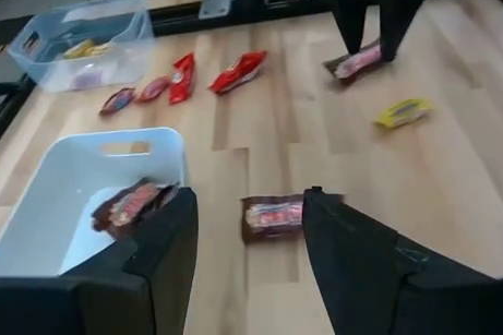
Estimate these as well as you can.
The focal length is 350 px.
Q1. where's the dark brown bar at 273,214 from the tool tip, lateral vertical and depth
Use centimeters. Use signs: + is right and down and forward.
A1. [3.6, 10.9, 17.2]

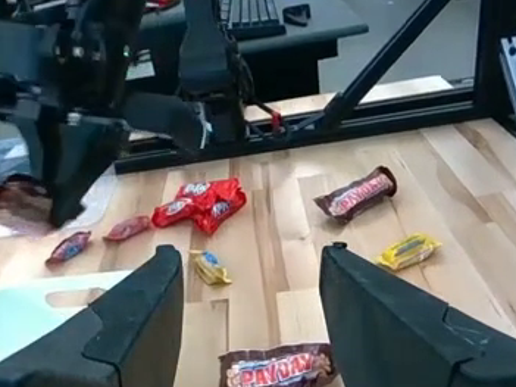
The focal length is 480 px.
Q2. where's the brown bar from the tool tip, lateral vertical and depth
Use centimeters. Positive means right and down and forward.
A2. [3.7, 18.6, 17.1]

